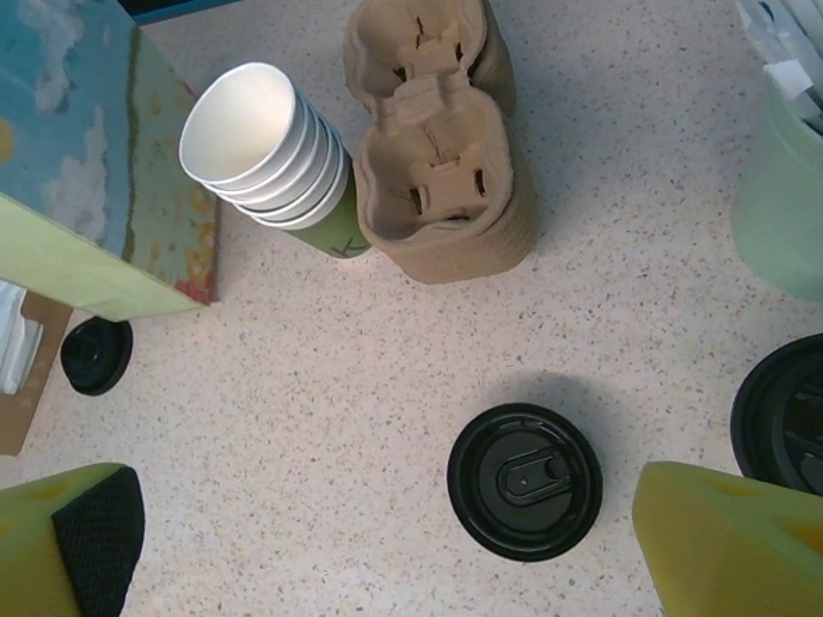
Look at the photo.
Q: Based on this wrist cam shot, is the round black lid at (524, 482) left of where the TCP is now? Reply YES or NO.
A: NO
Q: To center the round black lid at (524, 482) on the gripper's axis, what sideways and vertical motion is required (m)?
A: 0.090 m to the right; 0.188 m down
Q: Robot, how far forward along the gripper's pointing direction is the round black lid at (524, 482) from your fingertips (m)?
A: 0.183 m
